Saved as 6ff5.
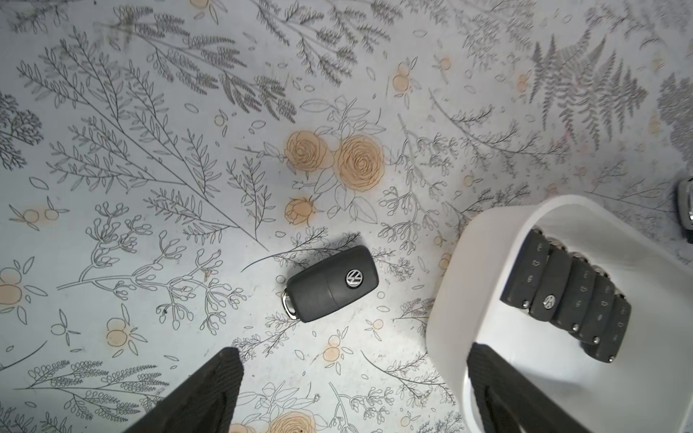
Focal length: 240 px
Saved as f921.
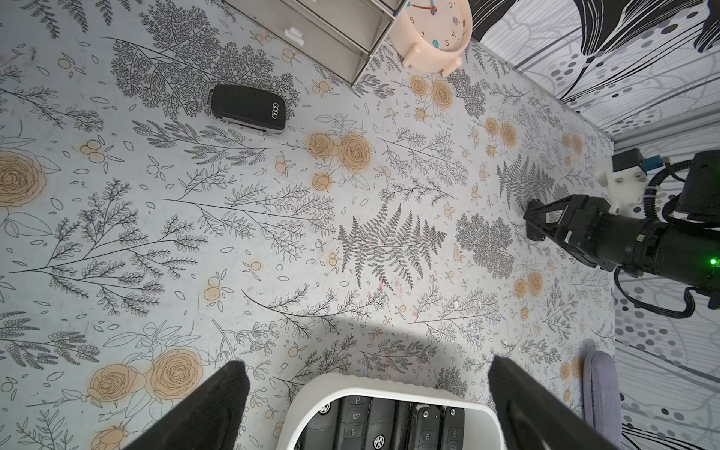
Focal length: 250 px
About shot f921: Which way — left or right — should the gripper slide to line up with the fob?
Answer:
left
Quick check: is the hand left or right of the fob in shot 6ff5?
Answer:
left
